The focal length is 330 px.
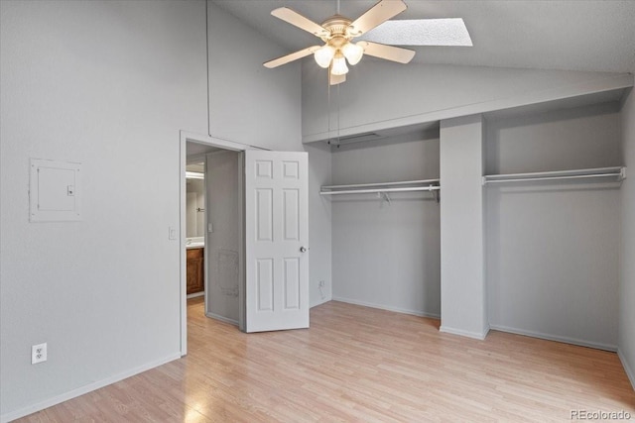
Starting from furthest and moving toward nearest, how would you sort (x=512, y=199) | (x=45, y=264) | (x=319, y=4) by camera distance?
(x=512, y=199) → (x=319, y=4) → (x=45, y=264)

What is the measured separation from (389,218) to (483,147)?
1.52 meters

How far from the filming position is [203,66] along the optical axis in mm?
3467

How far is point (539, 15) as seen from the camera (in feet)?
7.16

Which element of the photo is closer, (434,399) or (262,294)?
(434,399)

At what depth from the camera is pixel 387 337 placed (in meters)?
3.64

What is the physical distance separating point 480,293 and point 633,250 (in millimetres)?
1343

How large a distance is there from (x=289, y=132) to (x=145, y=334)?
2934 mm

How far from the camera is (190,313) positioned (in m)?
4.66

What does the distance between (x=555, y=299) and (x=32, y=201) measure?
187 inches

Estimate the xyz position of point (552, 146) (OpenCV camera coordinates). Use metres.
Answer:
(2.47, -0.69, 3.51)

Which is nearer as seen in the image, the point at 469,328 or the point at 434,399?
the point at 434,399

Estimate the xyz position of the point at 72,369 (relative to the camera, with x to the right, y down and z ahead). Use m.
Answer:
(-1.85, 1.19, 2.52)

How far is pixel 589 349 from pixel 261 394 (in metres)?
3.21

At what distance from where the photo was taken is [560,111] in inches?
136

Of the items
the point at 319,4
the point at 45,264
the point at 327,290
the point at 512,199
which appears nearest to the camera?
the point at 45,264

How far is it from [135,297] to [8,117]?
1.62 m

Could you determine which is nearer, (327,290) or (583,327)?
(583,327)

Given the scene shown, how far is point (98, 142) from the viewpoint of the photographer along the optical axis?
269 centimetres

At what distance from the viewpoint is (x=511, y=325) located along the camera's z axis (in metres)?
3.75

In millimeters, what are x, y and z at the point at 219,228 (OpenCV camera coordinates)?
(-1290, 223, 4395)

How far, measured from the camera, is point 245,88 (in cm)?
393

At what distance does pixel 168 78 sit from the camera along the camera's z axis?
3160 millimetres
